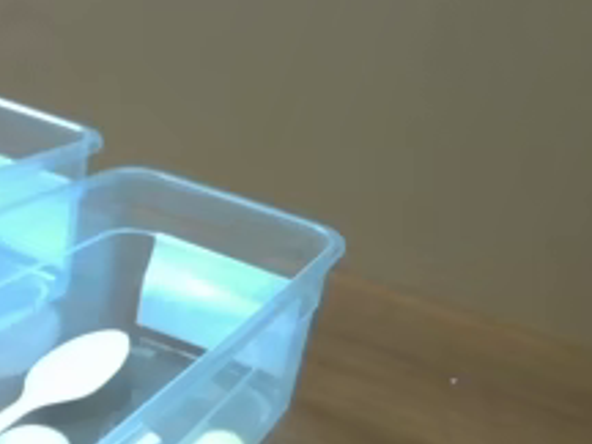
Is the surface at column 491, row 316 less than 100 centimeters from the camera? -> Yep.
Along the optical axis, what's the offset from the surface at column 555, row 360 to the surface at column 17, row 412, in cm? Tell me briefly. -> -16 centimeters.
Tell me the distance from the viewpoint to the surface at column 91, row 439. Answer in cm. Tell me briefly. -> Estimated at 41 centimeters.
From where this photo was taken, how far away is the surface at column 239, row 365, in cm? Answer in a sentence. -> The surface at column 239, row 365 sits about 37 centimeters away.
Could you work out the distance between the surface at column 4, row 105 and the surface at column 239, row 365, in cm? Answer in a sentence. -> I get 26 centimeters.
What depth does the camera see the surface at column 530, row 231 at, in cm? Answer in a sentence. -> I'd say 60 centimeters.
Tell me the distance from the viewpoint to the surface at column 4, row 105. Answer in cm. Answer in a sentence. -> Its depth is about 54 centimeters.
